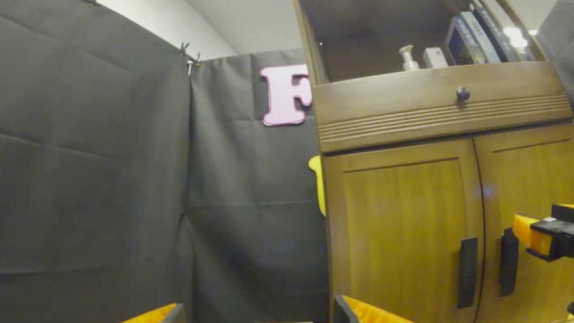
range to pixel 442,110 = 49.5 centimetres
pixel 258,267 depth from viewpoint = 107.2 centimetres
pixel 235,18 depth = 264.3 centimetres
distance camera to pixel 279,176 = 118.5 centimetres
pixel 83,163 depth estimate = 69.6 centimetres
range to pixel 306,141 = 122.3 centimetres
